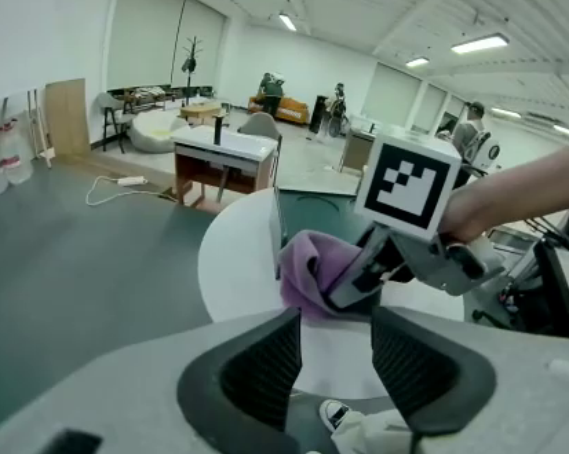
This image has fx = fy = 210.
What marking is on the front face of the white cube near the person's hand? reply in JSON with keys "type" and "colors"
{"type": "square fiducial marker", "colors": ["black", "white"]}

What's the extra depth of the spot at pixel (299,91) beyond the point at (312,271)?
By about 5.04 m.

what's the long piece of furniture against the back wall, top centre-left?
An orange couch

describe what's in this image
A hand-held gripper with a black-and-white marker cube holds a purple cloth over a round white table in a large open room with desks, chairs and an orange sofa, with another gripper's black fingers in the foreground.

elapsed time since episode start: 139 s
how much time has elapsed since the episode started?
139 s

